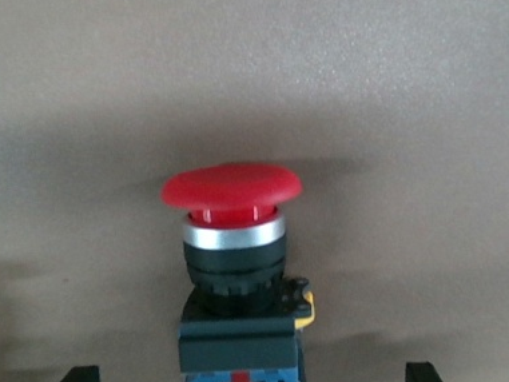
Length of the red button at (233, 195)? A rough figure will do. 38 mm
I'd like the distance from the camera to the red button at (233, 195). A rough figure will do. 142 mm
